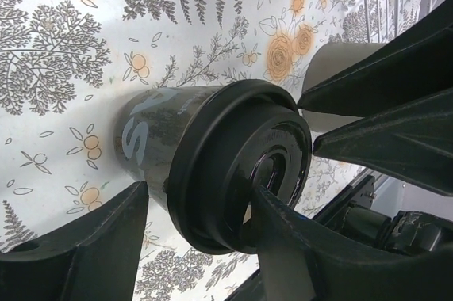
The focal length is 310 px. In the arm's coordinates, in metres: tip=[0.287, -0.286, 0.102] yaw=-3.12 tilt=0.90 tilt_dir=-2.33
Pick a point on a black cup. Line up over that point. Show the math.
Black cup: pixel (201, 144)
Where the gripper would land: (197, 190)
Error right in the image ≈ -0.012 m
Error up in the image ≈ 0.028 m
Image right, in the arm's axes = (cos(yaw), sin(yaw)) = (cos(-3.12), sin(-3.12)) = (-1.000, -0.022)
Image up, in the arm's axes = (-sin(yaw), cos(yaw)) = (0.022, -1.000)
Move = error right × image right + error up × image up = -0.012 × (-1.000, -0.022) + 0.028 × (0.022, -1.000) = (0.013, -0.028) m
Goal = tip + move = (0.287, -0.286) + (0.013, -0.028) = (0.300, -0.314) m
Distance to move = √(0.013² + (-0.028)²) = 0.031 m
Lined up already (within 0.02 m)? 0.031 ≥ 0.02, so no
